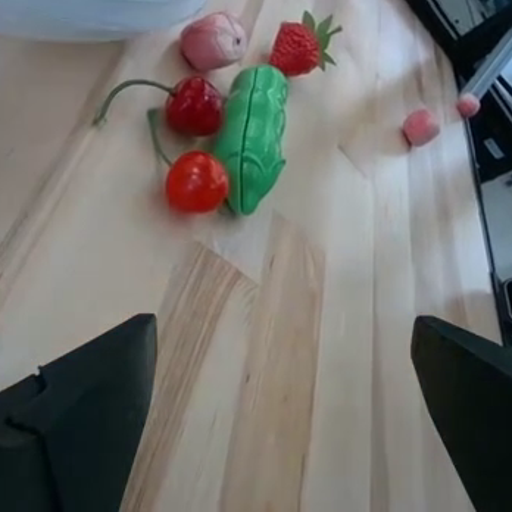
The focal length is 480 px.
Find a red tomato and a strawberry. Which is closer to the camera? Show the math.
Red tomato: pixel (196, 183), depth ≈ 18.6 cm
Strawberry: pixel (300, 46), depth ≈ 28.8 cm
Depths: 18.6 < 28.8
Closer to the camera: red tomato
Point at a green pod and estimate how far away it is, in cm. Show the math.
Location: (247, 146)
Opposite edges: (217, 138), (282, 140)
Span in the image = √((282 − 217)² + (140 − 138)²) = 65 px
True span ≈ 3.1 cm
Distance = focal length × true span / span in the image = 480 × 3.1 / 65 = 22.9 cm
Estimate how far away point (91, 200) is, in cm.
17.3
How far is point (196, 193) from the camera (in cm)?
18.7
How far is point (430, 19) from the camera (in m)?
0.623
